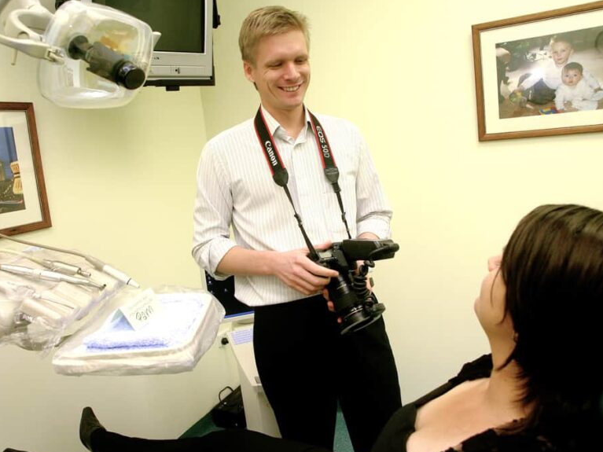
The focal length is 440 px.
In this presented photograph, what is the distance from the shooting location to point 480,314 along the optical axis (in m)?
0.81

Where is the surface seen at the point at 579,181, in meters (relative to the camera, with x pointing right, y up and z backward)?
(1.07, 0.17, -1.71)

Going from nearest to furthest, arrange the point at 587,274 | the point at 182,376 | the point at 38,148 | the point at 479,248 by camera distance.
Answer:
the point at 587,274
the point at 38,148
the point at 479,248
the point at 182,376

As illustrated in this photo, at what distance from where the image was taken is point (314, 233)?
4.27 feet

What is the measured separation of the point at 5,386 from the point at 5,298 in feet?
3.50

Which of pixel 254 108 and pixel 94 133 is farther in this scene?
pixel 254 108

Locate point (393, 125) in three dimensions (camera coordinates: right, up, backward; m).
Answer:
(0.42, 0.46, -2.00)

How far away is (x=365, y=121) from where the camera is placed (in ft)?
6.77

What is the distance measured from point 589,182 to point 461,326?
80cm

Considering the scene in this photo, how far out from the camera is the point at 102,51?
0.71 m

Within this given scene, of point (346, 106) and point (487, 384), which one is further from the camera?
point (346, 106)

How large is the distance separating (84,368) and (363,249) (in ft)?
2.14

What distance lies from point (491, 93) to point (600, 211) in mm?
1238

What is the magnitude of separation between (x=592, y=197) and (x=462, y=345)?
836 millimetres

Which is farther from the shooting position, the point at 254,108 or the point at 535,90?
the point at 254,108

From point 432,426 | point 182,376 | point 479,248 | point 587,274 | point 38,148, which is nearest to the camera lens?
point 587,274

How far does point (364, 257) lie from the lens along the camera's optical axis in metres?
1.08

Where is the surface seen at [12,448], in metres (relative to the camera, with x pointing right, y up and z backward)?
(-1.07, -0.82, -1.58)

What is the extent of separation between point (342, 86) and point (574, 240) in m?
1.59

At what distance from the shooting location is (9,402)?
158cm

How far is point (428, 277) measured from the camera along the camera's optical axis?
207 cm

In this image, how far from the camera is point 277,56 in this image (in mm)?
1233

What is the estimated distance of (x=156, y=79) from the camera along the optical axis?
1.76 metres
